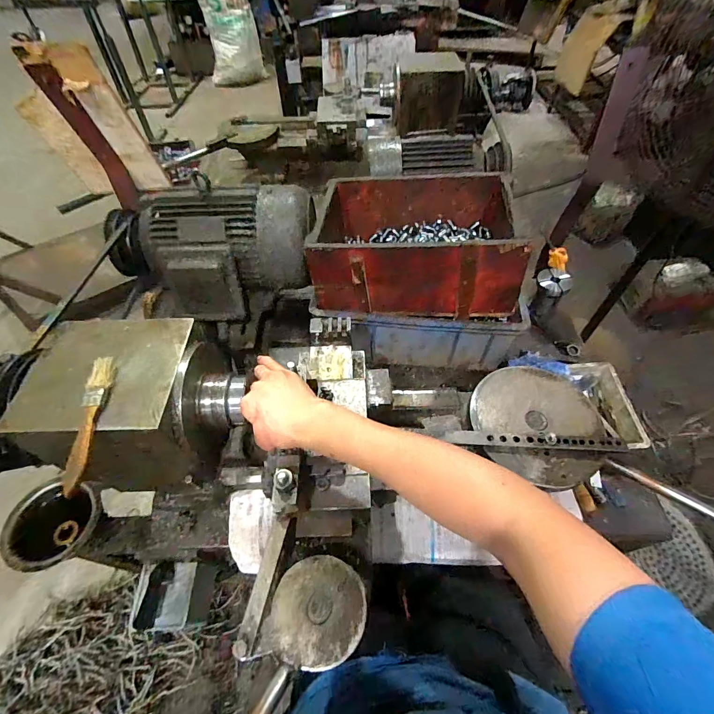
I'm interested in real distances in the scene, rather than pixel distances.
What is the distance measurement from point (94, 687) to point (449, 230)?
1.445m

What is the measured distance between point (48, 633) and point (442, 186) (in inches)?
60.71

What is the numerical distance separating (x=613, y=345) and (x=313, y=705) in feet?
6.689

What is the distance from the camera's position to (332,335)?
2.044ft

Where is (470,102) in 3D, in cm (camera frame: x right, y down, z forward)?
(33.1, -74.3, 108.6)

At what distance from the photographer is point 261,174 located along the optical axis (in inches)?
50.17

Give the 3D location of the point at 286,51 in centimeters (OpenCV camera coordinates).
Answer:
(-42.9, -185.6, 226.5)

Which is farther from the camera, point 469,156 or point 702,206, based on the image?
point 702,206

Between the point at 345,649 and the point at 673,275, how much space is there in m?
2.120

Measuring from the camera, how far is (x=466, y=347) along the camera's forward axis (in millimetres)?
741

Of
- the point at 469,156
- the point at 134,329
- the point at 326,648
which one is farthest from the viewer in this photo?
the point at 469,156

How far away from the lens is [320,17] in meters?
2.165

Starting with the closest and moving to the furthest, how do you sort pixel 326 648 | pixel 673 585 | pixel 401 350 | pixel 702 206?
pixel 326 648, pixel 401 350, pixel 673 585, pixel 702 206

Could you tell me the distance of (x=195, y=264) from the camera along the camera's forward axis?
62.9cm

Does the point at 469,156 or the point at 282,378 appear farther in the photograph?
the point at 469,156

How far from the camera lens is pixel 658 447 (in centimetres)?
146.0

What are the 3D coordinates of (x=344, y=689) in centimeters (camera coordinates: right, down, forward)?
(-1.7, 43.8, 49.1)

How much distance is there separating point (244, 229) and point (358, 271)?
225mm

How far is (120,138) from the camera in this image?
0.769 meters

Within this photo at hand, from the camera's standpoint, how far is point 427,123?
3.654ft

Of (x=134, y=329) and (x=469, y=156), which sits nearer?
(x=134, y=329)

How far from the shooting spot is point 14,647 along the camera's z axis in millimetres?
1017

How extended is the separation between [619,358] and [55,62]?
2293 millimetres
